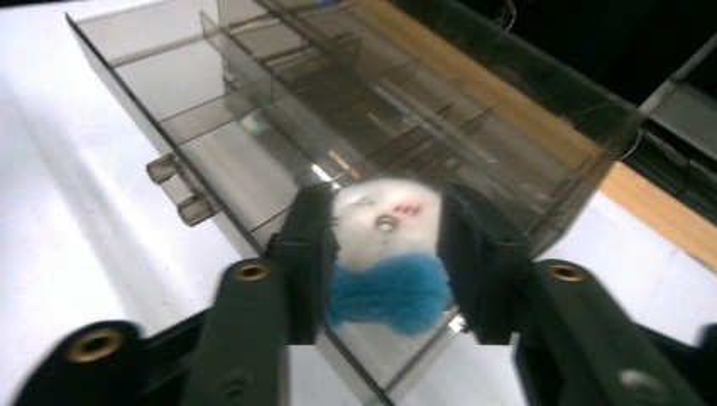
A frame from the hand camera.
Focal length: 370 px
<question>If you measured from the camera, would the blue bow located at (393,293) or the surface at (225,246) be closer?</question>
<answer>blue bow located at (393,293)</answer>
